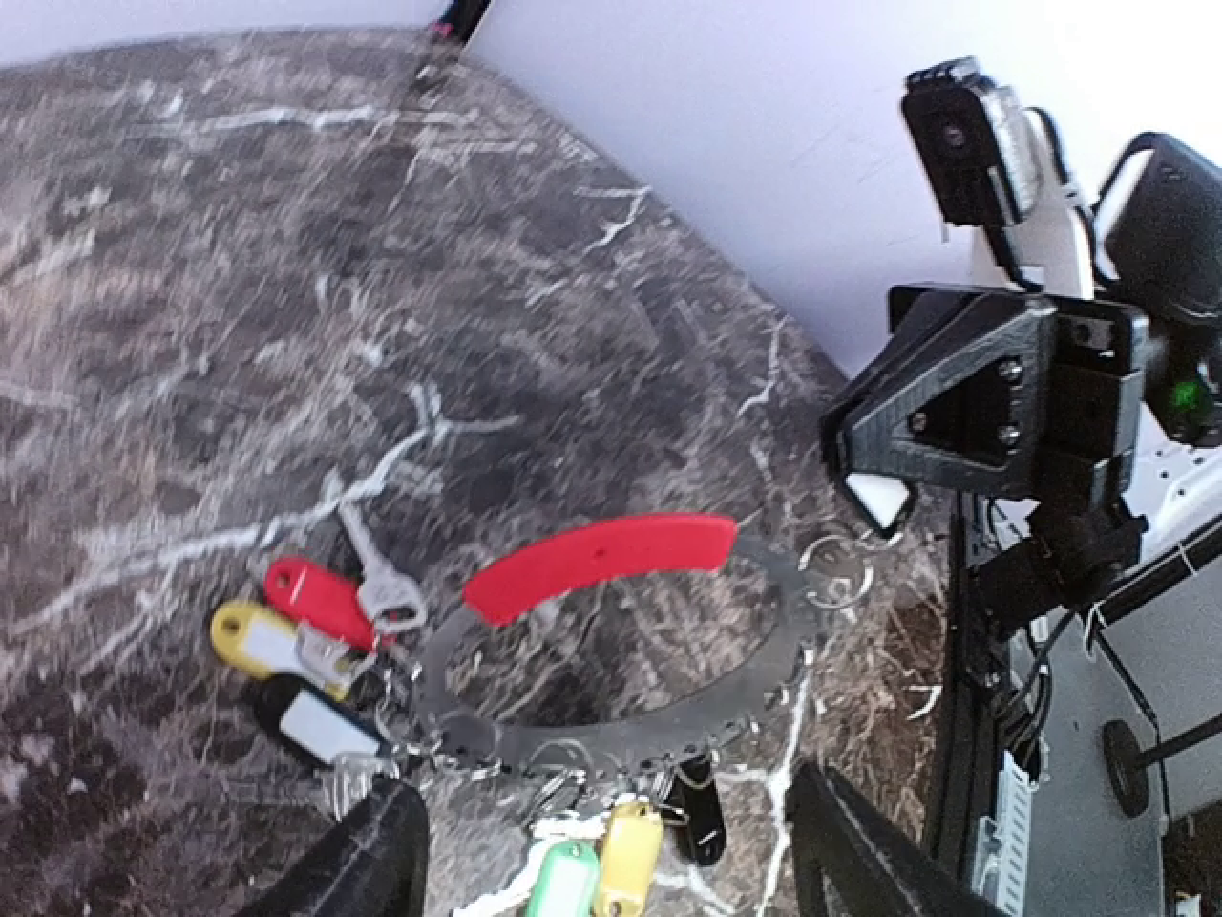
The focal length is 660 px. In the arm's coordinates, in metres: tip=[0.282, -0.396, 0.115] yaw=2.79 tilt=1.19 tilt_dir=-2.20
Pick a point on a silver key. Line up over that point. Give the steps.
Silver key: pixel (388, 591)
Spot straight below the gripper: (395, 849)
Error right in the picture ≈ -0.013 m
Error up in the picture ≈ 0.088 m
Picture right, in the arm's axes = (cos(yaw), sin(yaw)) = (cos(2.79), sin(2.79)) = (-0.939, 0.344)
Picture up, in the arm's axes = (-sin(yaw), cos(yaw)) = (-0.344, -0.939)
Move = error right × picture right + error up × picture up = -0.013 × (-0.939, 0.344) + 0.088 × (-0.344, -0.939) = (-0.018, -0.087) m
Goal = tip + move = (0.282, -0.396) + (-0.018, -0.087) = (0.264, -0.483) m
Distance to move = √((-0.018)² + (-0.087)²) = 0.089 m
Already lined up (within 0.02 m)? 0.089 ≥ 0.02, so no
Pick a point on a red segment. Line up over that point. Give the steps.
Red segment: pixel (302, 591)
Spot straight below the gripper: (395, 849)
Error right in the picture ≈ -0.043 m
Error up in the picture ≈ 0.077 m
Picture right, in the arm's axes = (cos(yaw), sin(yaw)) = (cos(2.79), sin(2.79)) = (-0.939, 0.344)
Picture up, in the arm's axes = (-sin(yaw), cos(yaw)) = (-0.344, -0.939)
Move = error right × picture right + error up × picture up = -0.043 × (-0.939, 0.344) + 0.077 × (-0.344, -0.939) = (0.014, -0.087) m
Goal = tip + move = (0.282, -0.396) + (0.014, -0.087) = (0.296, -0.483) m
Distance to move = √(0.014² + (-0.087)²) = 0.088 m
Already lined up (within 0.02 m)? 0.088 ≥ 0.02, so no
